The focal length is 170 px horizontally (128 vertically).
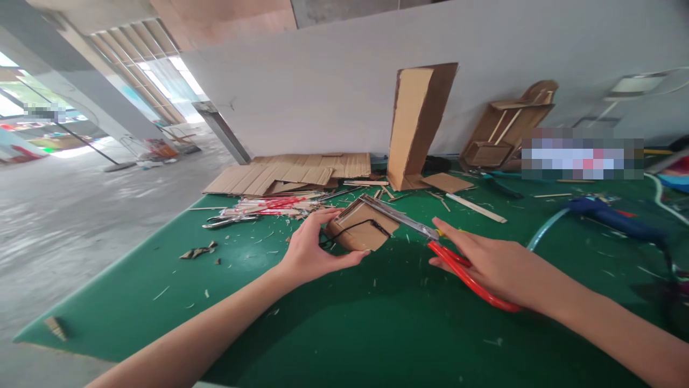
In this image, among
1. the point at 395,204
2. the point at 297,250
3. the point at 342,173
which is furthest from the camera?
the point at 342,173

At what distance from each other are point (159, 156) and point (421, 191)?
14.491ft

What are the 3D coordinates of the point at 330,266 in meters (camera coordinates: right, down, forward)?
(-0.016, 0.121, 0.214)

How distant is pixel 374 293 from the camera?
23.5 cm

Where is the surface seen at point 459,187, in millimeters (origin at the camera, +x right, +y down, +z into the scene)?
(277, -24, 400)

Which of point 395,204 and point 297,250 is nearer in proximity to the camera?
point 297,250

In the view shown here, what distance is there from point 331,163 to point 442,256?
42.1 cm

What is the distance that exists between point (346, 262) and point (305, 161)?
1.459 ft

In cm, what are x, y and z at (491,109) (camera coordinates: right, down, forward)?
(34.4, -26.0, 39.0)

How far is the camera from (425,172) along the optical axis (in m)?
0.495

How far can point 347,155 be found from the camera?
1.864ft

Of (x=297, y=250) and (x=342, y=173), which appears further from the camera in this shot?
(x=342, y=173)

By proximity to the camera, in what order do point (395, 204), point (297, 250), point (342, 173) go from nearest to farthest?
point (297, 250)
point (395, 204)
point (342, 173)

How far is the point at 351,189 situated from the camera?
46.2cm

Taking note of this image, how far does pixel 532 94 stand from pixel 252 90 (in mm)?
817

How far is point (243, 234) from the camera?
0.363m

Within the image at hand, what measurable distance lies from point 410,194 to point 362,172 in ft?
0.465

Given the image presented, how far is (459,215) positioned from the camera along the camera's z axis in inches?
13.44

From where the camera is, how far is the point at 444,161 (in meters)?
0.489

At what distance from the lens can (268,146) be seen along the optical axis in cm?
64.4

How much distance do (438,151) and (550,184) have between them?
283 millimetres

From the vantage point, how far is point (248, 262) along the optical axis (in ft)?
0.994
